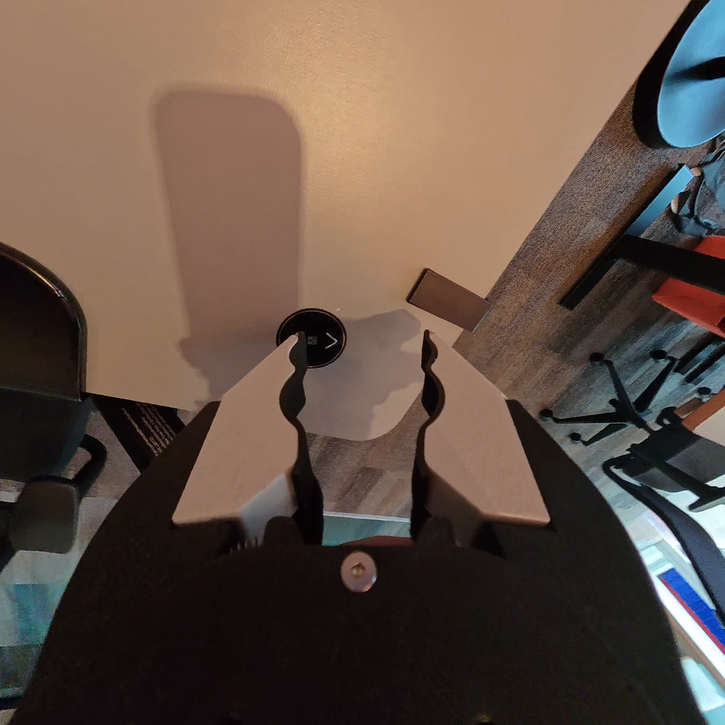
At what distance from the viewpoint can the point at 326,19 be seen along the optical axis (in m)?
0.084

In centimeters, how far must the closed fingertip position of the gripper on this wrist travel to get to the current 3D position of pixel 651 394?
199.4

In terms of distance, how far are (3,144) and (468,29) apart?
0.451 ft

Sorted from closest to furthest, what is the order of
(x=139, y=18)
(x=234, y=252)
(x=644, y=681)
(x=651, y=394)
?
(x=644, y=681) → (x=139, y=18) → (x=234, y=252) → (x=651, y=394)

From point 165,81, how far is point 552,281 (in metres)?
1.434

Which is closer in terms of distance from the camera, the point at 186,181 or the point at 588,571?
the point at 588,571

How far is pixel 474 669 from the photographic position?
40 millimetres

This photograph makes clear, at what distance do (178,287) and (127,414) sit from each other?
0.735 ft

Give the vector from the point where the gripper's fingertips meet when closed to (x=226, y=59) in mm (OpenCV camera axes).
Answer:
(-38, -70, -68)

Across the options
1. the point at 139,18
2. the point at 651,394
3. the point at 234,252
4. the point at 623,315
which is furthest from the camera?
the point at 651,394

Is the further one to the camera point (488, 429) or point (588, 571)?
point (488, 429)

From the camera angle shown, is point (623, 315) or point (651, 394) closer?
point (623, 315)

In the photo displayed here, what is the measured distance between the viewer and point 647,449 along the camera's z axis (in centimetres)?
130.9

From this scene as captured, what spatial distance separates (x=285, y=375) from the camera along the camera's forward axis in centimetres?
10.1

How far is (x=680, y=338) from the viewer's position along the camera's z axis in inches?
61.71

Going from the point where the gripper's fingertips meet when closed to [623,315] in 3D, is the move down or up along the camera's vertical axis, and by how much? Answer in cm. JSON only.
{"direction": "up", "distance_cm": 20.4}

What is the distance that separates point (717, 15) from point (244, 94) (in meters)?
1.424

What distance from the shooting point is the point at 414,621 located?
0.044m

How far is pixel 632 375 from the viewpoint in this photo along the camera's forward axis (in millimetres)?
1669

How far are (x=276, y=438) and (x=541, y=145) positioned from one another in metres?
0.137

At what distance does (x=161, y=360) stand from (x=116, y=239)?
0.051 meters

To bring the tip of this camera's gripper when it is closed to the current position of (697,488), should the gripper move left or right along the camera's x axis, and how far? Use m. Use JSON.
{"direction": "right", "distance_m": 1.241}

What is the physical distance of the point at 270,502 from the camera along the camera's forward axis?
6.6 centimetres

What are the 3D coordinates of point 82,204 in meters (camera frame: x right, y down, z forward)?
(-0.089, -0.050, 0.096)

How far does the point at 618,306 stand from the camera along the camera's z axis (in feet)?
4.487

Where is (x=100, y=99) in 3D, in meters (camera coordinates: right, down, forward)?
(-0.072, -0.073, 0.084)

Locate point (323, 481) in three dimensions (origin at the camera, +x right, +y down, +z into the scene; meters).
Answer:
(-0.215, 0.656, 1.676)
